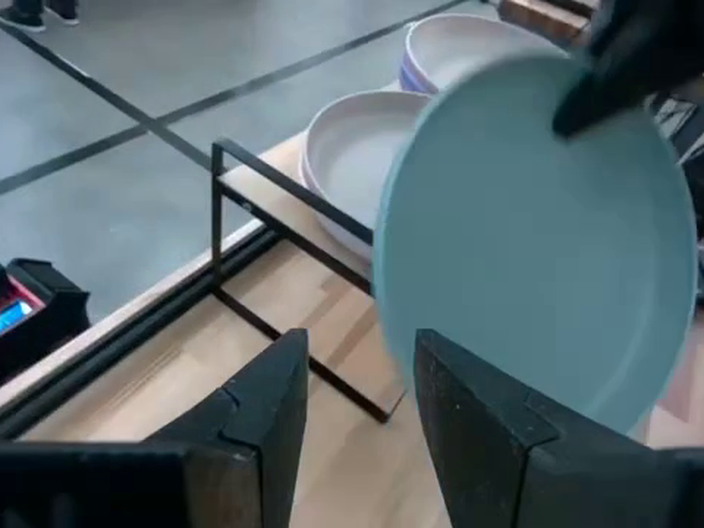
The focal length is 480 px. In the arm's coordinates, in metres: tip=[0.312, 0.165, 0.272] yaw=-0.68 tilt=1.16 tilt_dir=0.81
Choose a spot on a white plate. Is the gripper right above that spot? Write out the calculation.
White plate: at (355, 144)
Where the gripper would land: below the picture
Gap right in the picture ≈ 0.036 m
Gap up in the picture ≈ 0.294 m
Picture right, in the arm's axes = (cos(yaw), sin(yaw)) = (cos(-0.68), sin(-0.68)) = (0.778, -0.629)
Picture up, in the arm's axes = (-sin(yaw), cos(yaw)) = (0.629, 0.778)
Move = gap right × picture right + gap up × picture up = 0.036 × (0.778, -0.629) + 0.294 × (0.629, 0.778) = (0.213, 0.206) m
Goal = tip + move = (0.312, 0.165) + (0.213, 0.206) = (0.525, 0.371) m
Length of the move = √(0.213² + 0.206²) = 0.296 m
Lined up (within 0.02 m)? 0.296 ≥ 0.02, so no
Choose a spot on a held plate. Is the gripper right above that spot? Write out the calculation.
Held plate: at (541, 251)
Where the gripper would land: below the picture
Gap right in the picture ≈ 0.110 m
Gap up in the picture ≈ 0.111 m
Picture right, in the arm's axes = (cos(yaw), sin(yaw)) = (cos(-0.68), sin(-0.68)) = (0.778, -0.629)
Picture up, in the arm's axes = (-sin(yaw), cos(yaw)) = (0.629, 0.778)
Move = gap right × picture right + gap up × picture up = 0.110 × (0.778, -0.629) + 0.111 × (0.629, 0.778) = (0.155, 0.017) m
Goal = tip + move = (0.312, 0.165) + (0.155, 0.017) = (0.467, 0.182) m
Length of the move = √(0.155² + 0.017²) = 0.156 m
Lined up (within 0.02 m)? 0.156 ≥ 0.02, so no
